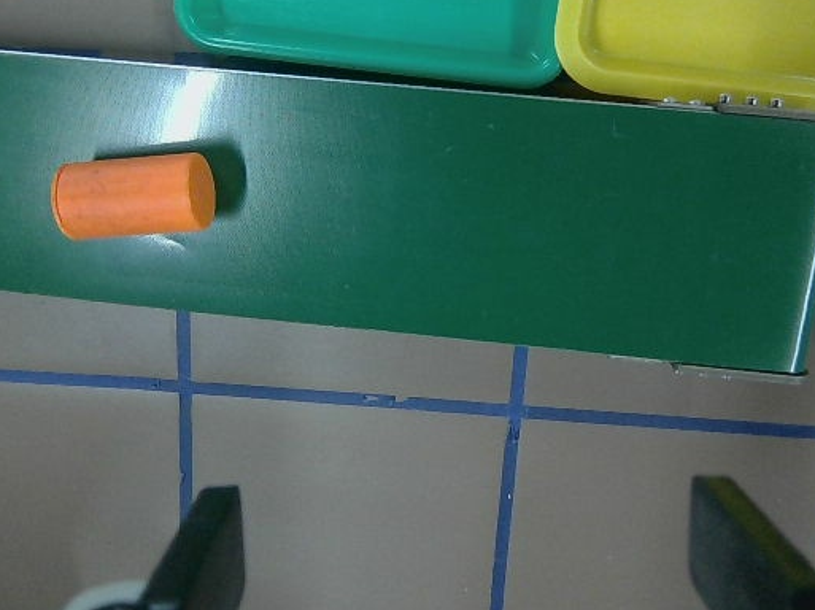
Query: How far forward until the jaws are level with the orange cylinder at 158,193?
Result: 26.6 centimeters
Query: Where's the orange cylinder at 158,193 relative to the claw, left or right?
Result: left
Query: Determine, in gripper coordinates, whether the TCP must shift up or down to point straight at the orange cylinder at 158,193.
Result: up
